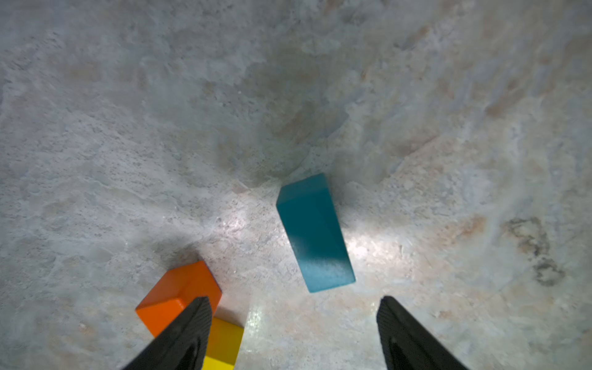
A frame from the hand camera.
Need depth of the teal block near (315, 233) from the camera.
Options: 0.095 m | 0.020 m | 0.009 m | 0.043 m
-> 0.095 m
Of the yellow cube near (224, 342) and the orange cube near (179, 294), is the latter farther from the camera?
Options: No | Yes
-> No
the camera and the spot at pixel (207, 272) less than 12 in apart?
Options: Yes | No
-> Yes
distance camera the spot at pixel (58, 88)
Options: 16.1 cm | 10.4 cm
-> 10.4 cm
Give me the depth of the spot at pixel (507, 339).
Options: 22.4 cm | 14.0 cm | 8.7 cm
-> 14.0 cm
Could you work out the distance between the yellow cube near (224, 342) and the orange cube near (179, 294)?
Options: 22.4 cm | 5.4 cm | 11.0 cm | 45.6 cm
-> 5.4 cm
